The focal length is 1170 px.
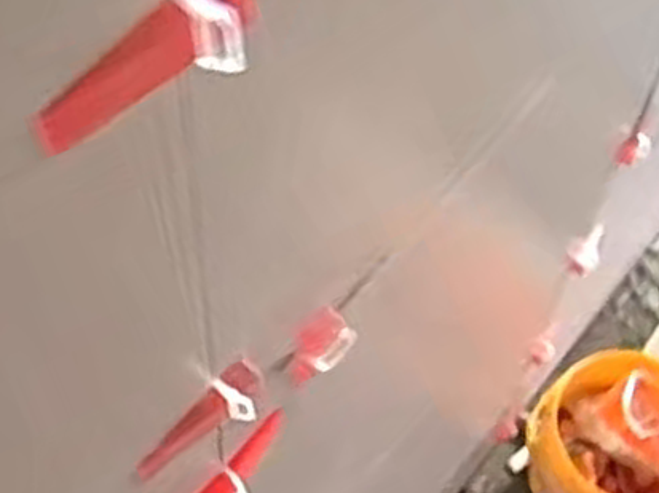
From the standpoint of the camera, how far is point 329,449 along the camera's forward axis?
1725 millimetres

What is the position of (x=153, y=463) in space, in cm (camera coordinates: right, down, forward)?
(-8.2, 10.1, 55.0)

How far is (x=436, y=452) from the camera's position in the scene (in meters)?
1.775

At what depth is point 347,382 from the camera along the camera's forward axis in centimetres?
174.3

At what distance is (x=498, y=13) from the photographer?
160.2 cm

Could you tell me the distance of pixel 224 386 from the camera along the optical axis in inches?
22.05

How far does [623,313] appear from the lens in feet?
6.548

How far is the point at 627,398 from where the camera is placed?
166.8 centimetres

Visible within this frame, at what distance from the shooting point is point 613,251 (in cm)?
199.7

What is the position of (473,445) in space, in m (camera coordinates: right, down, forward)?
(0.220, 0.304, 1.791)

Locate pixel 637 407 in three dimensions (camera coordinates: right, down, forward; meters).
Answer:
(0.444, 0.232, 1.682)

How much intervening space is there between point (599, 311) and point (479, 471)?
0.348m

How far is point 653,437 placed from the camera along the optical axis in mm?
1679

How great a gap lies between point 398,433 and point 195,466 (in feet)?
3.721
